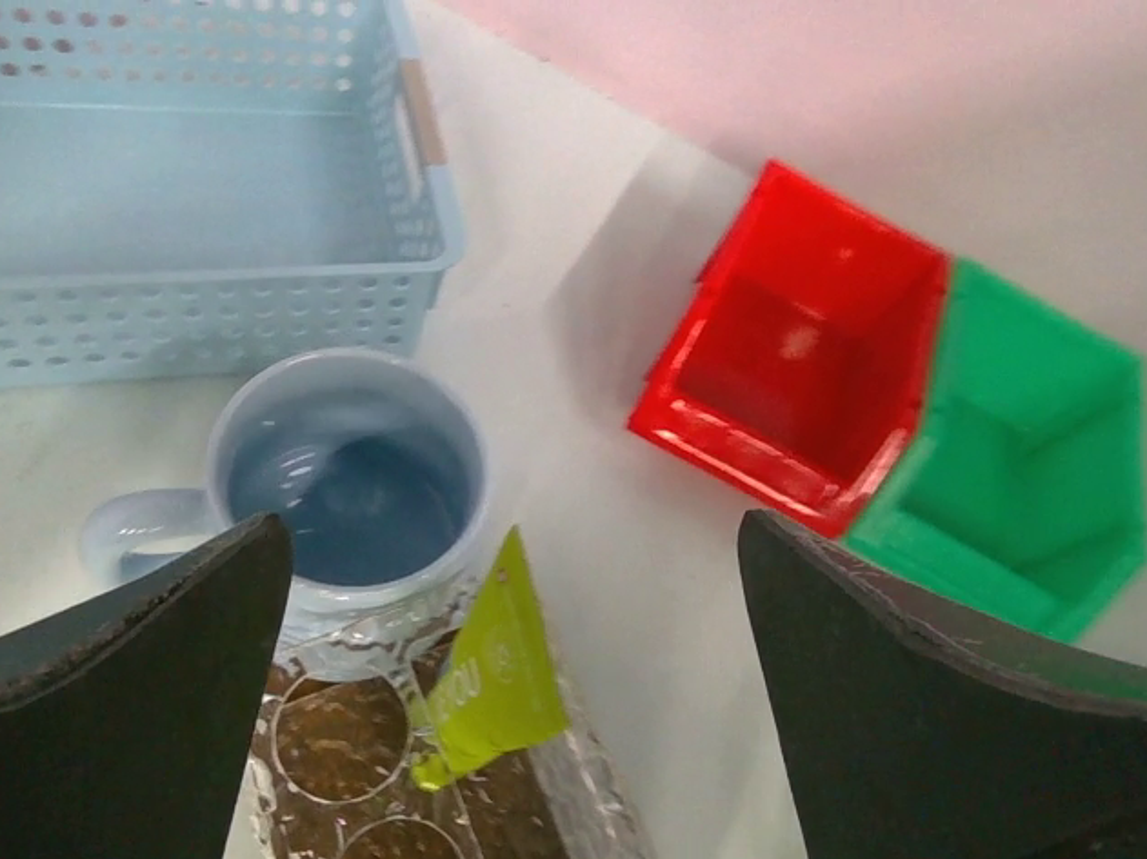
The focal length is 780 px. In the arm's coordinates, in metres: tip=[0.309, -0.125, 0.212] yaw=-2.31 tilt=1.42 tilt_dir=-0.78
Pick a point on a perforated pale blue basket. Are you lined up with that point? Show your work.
Perforated pale blue basket: pixel (109, 189)
Going straight down, the gripper lands at: (445, 647)
Offset right in the picture ≈ -0.176 m
Offset up in the picture ≈ 0.274 m
Picture right, in the arm's axes = (cos(yaw), sin(yaw)) = (cos(-2.31), sin(-2.31)) = (-0.674, -0.739)
Picture up, in the arm's axes = (-sin(yaw), cos(yaw)) = (0.739, -0.674)
Move = offset right × picture right + offset up × picture up = -0.176 × (-0.674, -0.739) + 0.274 × (0.739, -0.674) = (0.321, -0.055) m
New position = tip + move = (0.309, -0.125) + (0.321, -0.055) = (0.630, -0.180) m
Length of the move = √(0.321² + (-0.055)²) = 0.326 m
Lined up (within 0.02 m)? 0.326 ≥ 0.02, so no
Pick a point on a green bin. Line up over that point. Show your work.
Green bin: pixel (1004, 518)
Going straight down, the gripper lands at: (445, 647)
Offset right in the picture ≈ 0.342 m
Offset up in the picture ≈ 0.131 m
Picture right, in the arm's axes = (cos(yaw), sin(yaw)) = (cos(-2.31), sin(-2.31)) = (-0.674, -0.739)
Picture up, in the arm's axes = (-sin(yaw), cos(yaw)) = (0.739, -0.674)
Move = offset right × picture right + offset up × picture up = 0.342 × (-0.674, -0.739) + 0.131 × (0.739, -0.674) = (-0.134, -0.341) m
New position = tip + move = (0.309, -0.125) + (-0.134, -0.341) = (0.175, -0.466) m
Length of the move = √((-0.134)² + (-0.341)²) = 0.366 m
Lined up to begin with (within 0.02 m)? 0.366 ≥ 0.02, so no
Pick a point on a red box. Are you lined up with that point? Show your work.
Red box: pixel (784, 394)
Going straight down, the gripper lands at: (445, 647)
Offset right in the picture ≈ 0.214 m
Offset up in the picture ≈ 0.199 m
Picture right, in the arm's axes = (cos(yaw), sin(yaw)) = (cos(-2.31), sin(-2.31)) = (-0.674, -0.739)
Picture up, in the arm's axes = (-sin(yaw), cos(yaw)) = (0.739, -0.674)
Move = offset right × picture right + offset up × picture up = 0.214 × (-0.674, -0.739) + 0.199 × (0.739, -0.674) = (0.003, -0.292) m
New position = tip + move = (0.309, -0.125) + (0.003, -0.292) = (0.312, -0.417) m
Length of the move = √(0.003² + (-0.292)²) = 0.292 m
Lined up (within 0.02 m)? 0.292 ≥ 0.02, so no
